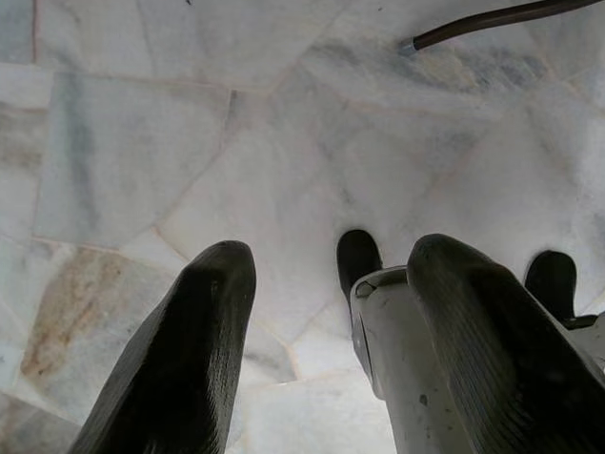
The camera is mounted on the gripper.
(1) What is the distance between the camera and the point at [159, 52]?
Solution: about 0.706m
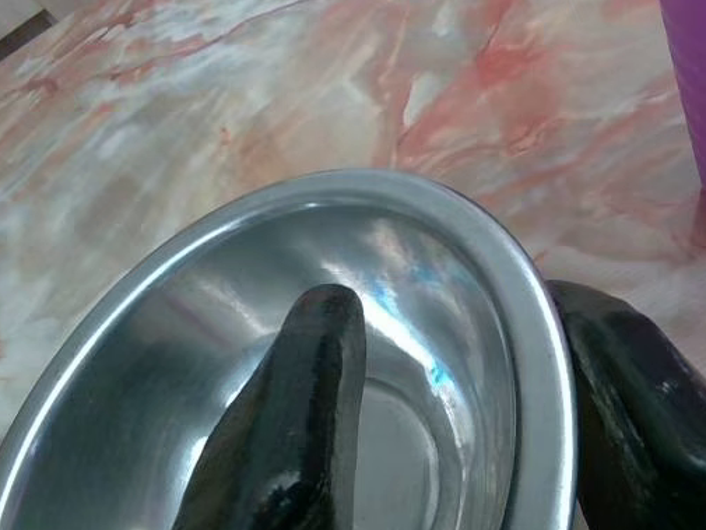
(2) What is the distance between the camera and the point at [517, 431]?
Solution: about 0.071m
